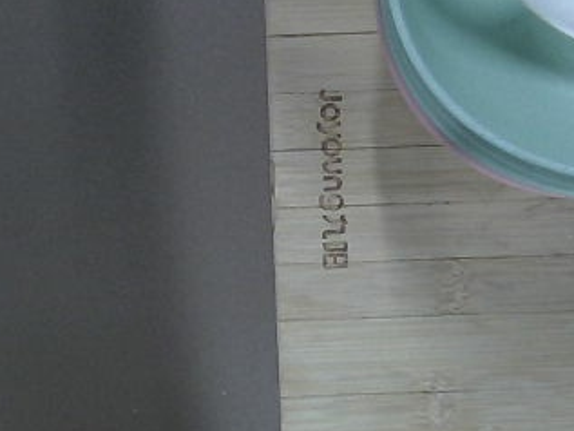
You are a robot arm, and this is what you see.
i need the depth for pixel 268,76 33.7 centimeters.
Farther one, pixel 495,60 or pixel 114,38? Pixel 114,38.
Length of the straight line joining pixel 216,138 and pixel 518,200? 12.5 centimeters.
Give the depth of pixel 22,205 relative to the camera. 34.6 centimeters.
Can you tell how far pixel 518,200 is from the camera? 33.7 centimeters.
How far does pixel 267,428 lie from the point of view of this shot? 34.8 centimeters.
